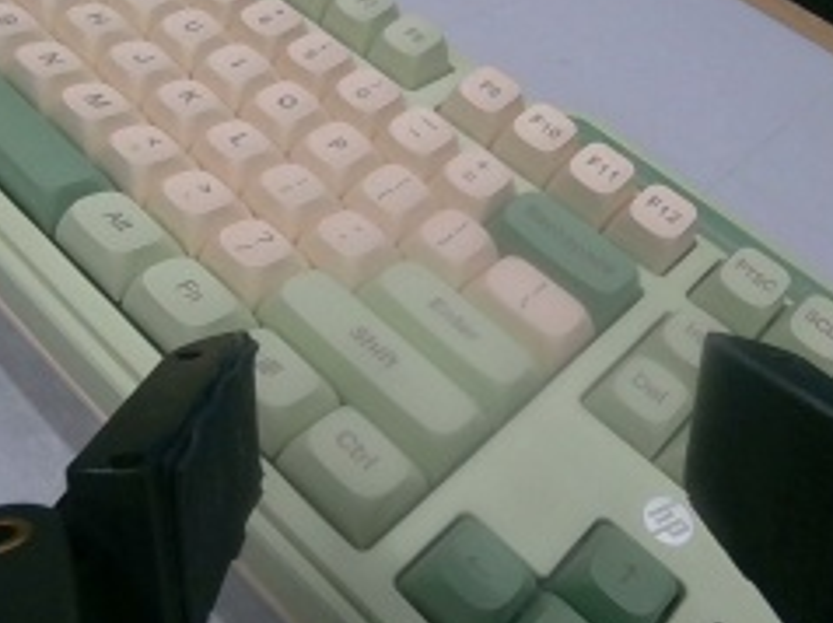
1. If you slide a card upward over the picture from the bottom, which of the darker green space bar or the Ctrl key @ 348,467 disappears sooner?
the Ctrl key
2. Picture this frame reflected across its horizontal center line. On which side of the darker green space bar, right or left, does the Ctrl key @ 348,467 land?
right
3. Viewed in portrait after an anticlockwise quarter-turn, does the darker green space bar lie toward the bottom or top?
bottom
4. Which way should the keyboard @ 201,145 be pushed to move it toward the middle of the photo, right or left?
right
